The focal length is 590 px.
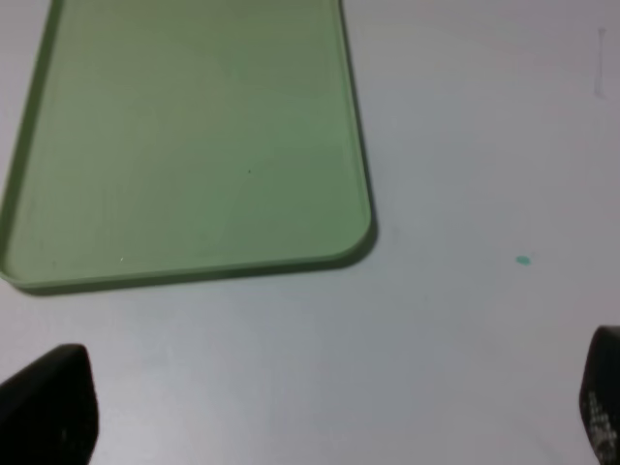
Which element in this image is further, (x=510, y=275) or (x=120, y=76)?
(x=120, y=76)

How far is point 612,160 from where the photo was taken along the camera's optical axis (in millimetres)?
436

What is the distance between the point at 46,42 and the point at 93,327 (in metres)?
0.293

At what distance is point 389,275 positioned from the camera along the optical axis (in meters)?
0.394

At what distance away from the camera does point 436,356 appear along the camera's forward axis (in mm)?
362

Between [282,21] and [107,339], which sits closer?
[107,339]

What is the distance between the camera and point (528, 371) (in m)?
0.354

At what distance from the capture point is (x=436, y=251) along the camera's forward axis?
1.321 feet

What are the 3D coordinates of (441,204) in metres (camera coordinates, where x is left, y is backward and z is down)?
(-0.095, -0.423, -0.019)

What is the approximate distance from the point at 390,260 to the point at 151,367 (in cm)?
17.0

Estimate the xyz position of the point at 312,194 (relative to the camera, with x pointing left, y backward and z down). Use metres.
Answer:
(-0.003, -0.432, -0.027)

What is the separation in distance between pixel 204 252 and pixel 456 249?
17.3 centimetres

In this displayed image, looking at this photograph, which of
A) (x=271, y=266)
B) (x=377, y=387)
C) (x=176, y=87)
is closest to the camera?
(x=377, y=387)

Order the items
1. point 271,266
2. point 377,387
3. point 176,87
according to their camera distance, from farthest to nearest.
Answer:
1. point 176,87
2. point 271,266
3. point 377,387

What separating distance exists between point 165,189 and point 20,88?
0.182 metres

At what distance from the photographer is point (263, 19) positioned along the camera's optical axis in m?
0.543

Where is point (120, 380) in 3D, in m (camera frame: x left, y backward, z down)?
(0.116, -0.364, 0.092)

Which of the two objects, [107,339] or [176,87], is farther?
[176,87]

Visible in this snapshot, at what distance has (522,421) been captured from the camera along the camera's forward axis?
0.338 metres

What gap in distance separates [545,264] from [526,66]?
0.191 metres

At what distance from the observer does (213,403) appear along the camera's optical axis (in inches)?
13.91

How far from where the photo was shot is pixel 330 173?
441 mm

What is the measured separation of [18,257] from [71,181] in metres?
0.069
